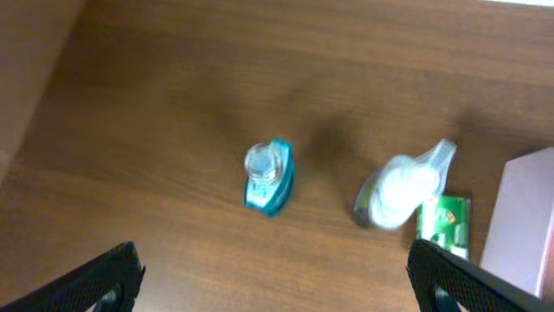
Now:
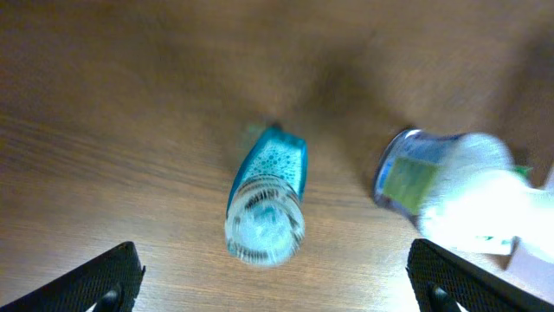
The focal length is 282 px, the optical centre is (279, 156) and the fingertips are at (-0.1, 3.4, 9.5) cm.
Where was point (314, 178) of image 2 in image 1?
[309, 202]
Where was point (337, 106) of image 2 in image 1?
[326, 154]
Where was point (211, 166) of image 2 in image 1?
[237, 188]
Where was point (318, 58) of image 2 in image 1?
[313, 124]
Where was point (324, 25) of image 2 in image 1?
[318, 106]
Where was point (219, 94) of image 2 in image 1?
[248, 143]
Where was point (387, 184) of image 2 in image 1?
[359, 201]
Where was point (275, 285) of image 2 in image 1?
[277, 287]
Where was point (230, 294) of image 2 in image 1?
[241, 291]
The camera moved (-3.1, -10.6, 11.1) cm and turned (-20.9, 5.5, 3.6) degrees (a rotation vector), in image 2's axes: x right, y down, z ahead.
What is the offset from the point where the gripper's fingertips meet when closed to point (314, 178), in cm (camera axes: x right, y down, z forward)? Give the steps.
Match in image 1: (309, 202)
Lens distortion: small
Without the rotation = (309, 202) rotated by (20.9, -5.5, -3.6) degrees = (281, 97)
Disparity in y = 97 - 178 = -81 px
Pixels from centre = 97 - 156 = -59 px
Depth = (focal length × move down - pixels from centre × move ahead) / disparity = (282 × (-10.6) - (-59) × 11.1) / (-81) = (-2989.2 - (-654.9)) / (-81) = -2334.3 / (-81) = 28.8 cm
Right of the camera = (x - centre x) × depth / focal length = (314 - 279) × 28.8 / 282 = 3.6 cm
Down from the camera = (y - centre y) × depth / focal length = (178 - 156) × 28.8 / 282 = 2.2 cm
From the fingertips = (right, down, depth) - fingertips = (3.6, 2.2, 28.8) - (-0.1, 3.4, 9.5) = (3.7, -1.2, 19.3) cm
Between the fingers? no
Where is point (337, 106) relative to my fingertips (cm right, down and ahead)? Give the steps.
Match in image 1: (326, 154)
Lens distortion: small
Without the rotation = (326, 154) rotated by (20.9, -5.5, -3.6) degrees = (297, 44)
Disparity in y = 44 - 106 = -62 px
Pixels from centre = 44 - 156 = -112 px
Depth = (focal length × move down - pixels from centre × move ahead) / disparity = (282 × (-10.6) - (-112) × 11.1) / (-62) = (-2989.2 - (-1243.2)) / (-62) = -1746 / (-62) = 28.2 cm
Right of the camera = (x - centre x) × depth / focal length = (337 - 279) × 28.2 / 282 = 5.8 cm
Down from the camera = (y - centre y) × depth / focal length = (106 - 156) × 28.2 / 282 = -5.0 cm
From the fingertips = (right, down, depth) - fingertips = (5.8, -5.0, 28.2) - (-0.1, 3.4, 9.5) = (5.9, -8.4, 18.7) cm
Between the fingers? no
